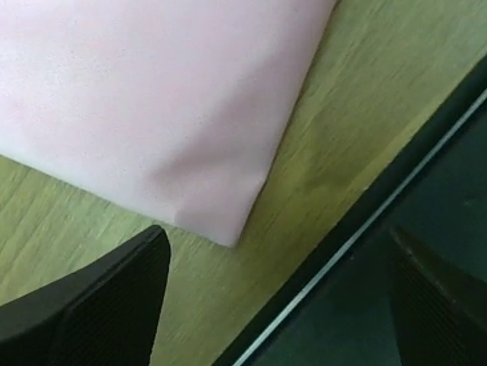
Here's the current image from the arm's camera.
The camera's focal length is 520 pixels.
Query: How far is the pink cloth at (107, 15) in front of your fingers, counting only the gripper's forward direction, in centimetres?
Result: about 6.1 centimetres
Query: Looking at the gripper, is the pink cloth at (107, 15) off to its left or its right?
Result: left
